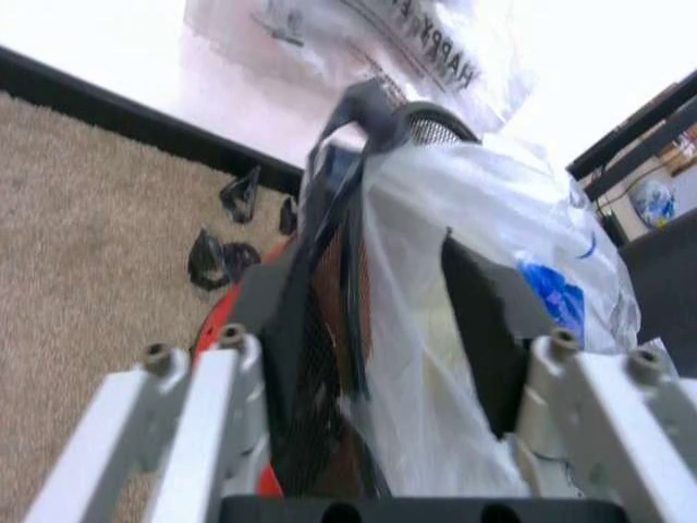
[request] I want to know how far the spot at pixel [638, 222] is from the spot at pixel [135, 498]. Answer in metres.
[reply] 2.675 metres
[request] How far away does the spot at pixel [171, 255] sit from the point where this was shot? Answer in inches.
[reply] 18.3 inches
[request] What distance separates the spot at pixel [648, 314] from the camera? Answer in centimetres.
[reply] 65.1 centimetres
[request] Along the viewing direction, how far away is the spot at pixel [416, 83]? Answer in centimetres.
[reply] 40.0 centimetres
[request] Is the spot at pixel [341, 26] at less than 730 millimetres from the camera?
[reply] Yes
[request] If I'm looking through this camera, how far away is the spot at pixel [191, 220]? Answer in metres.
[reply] 0.497 metres
